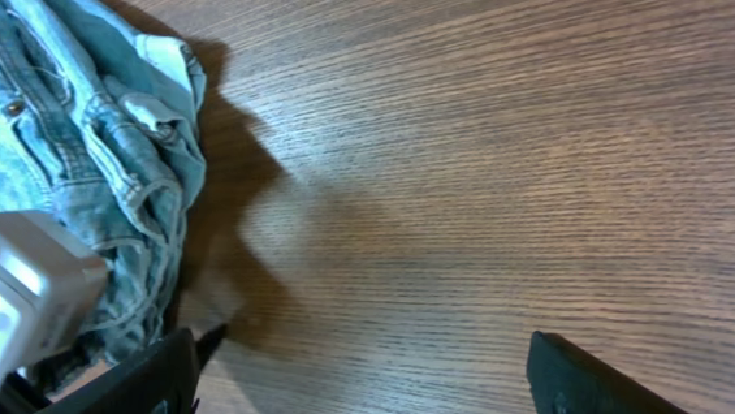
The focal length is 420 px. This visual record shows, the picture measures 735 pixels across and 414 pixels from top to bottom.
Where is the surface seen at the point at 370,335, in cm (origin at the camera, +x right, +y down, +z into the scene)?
(0.1, 6.1, 20.2)

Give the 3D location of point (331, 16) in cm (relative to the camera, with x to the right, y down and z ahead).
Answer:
(-1.7, -8.7, 19.1)

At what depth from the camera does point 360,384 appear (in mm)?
208

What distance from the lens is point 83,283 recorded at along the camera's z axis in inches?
6.27

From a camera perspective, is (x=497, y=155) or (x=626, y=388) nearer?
(x=626, y=388)

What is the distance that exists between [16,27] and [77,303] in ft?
0.566

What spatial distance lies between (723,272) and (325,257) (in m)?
0.155

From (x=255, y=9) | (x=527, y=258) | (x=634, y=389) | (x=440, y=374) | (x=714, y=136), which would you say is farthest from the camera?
(x=255, y=9)

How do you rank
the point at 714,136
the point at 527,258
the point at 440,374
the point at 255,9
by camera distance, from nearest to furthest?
the point at 714,136 < the point at 527,258 < the point at 440,374 < the point at 255,9

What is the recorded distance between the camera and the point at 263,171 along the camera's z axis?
220mm

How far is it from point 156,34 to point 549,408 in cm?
26.9

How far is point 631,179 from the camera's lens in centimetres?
14.4

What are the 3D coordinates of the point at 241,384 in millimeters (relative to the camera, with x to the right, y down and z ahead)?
(-73, 103, 247)

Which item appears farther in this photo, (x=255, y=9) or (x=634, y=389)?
(x=255, y=9)

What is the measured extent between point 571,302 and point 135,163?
197 millimetres

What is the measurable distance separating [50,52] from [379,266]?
0.204 metres

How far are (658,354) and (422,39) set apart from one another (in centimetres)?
14.7

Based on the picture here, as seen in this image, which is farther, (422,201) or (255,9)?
(255,9)

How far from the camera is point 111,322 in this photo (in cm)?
20.3

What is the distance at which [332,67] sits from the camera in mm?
194

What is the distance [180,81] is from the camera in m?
0.227

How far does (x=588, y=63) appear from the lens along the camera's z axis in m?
0.146

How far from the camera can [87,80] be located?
0.210 m
